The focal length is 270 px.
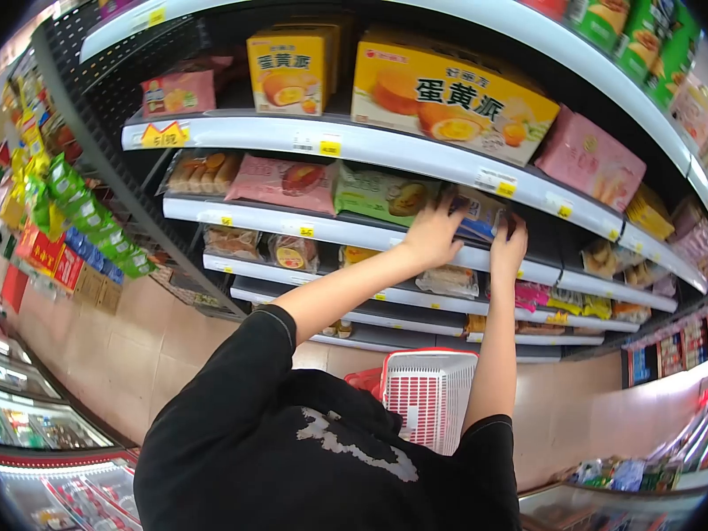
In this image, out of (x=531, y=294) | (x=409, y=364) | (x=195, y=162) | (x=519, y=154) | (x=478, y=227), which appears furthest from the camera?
(x=409, y=364)

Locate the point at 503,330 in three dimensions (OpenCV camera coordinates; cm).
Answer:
(22.0, 9.6, 35.2)

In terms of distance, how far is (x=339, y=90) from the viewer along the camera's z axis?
1.052 ft

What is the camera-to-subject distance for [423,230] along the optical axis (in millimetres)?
376

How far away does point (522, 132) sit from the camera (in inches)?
9.72

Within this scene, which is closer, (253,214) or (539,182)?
(539,182)

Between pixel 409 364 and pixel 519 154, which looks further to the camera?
pixel 409 364

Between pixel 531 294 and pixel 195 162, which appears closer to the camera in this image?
pixel 195 162

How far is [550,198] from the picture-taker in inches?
11.87

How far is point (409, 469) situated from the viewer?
24.5 cm

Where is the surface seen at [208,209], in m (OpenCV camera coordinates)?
(-0.284, -0.108, 0.470)

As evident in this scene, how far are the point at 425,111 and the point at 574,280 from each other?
51.1 cm

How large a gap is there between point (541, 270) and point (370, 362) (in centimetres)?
106.1

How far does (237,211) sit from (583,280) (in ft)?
2.49

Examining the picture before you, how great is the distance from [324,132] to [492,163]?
211 millimetres

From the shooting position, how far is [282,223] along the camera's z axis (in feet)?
1.58

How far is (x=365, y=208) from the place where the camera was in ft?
1.46

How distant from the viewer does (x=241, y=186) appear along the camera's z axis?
0.44 metres

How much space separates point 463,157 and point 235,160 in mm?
395

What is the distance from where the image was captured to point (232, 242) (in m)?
0.66

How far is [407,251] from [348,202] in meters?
0.16

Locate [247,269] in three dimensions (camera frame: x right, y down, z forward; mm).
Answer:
(-291, 10, 706)

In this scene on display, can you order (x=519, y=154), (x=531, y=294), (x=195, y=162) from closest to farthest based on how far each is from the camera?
1. (x=519, y=154)
2. (x=195, y=162)
3. (x=531, y=294)
